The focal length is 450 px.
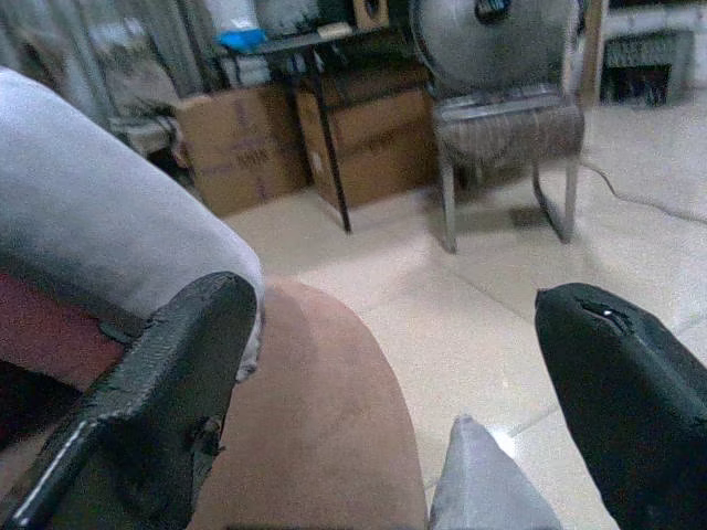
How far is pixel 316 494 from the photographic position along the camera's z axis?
1.312 ft

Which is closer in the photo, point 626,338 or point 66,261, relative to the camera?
point 626,338

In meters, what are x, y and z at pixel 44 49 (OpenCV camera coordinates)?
(-0.821, -0.569, 1.191)

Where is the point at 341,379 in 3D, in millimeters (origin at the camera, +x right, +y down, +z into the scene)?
(-18, 134, 530)

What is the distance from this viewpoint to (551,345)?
94mm

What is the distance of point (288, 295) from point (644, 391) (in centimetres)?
66.7

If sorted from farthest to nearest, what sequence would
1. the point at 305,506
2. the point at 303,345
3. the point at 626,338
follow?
the point at 303,345 > the point at 305,506 > the point at 626,338

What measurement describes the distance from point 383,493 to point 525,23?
4.086 feet

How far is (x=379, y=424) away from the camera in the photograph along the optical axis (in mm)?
480

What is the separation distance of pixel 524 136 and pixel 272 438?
1.057 meters

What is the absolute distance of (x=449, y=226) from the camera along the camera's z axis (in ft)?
4.562

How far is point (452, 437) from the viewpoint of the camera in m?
0.470

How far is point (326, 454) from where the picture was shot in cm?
43.5

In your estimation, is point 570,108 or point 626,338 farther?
point 570,108

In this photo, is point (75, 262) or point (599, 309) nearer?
point (599, 309)

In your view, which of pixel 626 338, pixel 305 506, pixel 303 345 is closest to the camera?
pixel 626 338

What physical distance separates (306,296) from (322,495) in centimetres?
35.1

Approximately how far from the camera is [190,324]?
0.246ft

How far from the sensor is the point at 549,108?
121.4 cm

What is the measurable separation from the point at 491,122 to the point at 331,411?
100.5 centimetres

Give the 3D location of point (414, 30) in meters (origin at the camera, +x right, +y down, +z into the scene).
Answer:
(0.167, -0.680, 1.306)

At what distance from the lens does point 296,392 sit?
1.666ft
